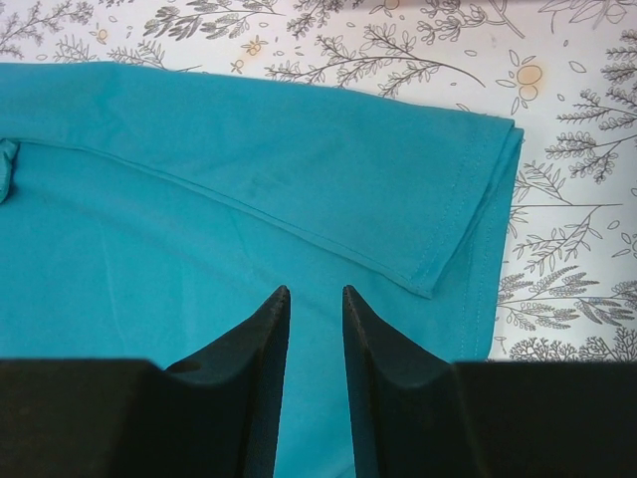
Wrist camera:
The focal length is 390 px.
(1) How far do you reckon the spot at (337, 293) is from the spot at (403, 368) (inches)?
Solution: roughly 7.3 inches
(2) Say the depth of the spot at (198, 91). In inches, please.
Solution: roughly 10.8 inches
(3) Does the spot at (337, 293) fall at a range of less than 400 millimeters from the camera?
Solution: yes
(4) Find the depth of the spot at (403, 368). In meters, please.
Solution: roughly 0.073 meters
